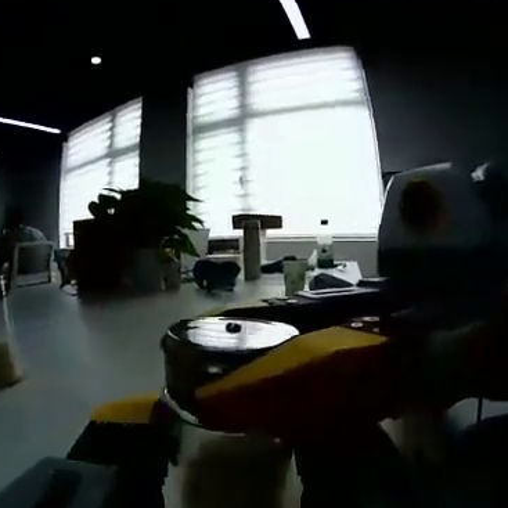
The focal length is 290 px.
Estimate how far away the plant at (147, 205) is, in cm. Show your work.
Physical size ≈ 21.9 cm
Endpoints: (139, 247), (153, 180)
Size in pixels = √((153 - 139)² + (247 - 180)²) = 68 px
Distance from the camera = focal length × physical size / size in pixels = 290 × 21.9 / 68 = 93.4 cm
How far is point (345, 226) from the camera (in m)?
2.16
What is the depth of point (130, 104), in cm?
292.7
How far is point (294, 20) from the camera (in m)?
1.56
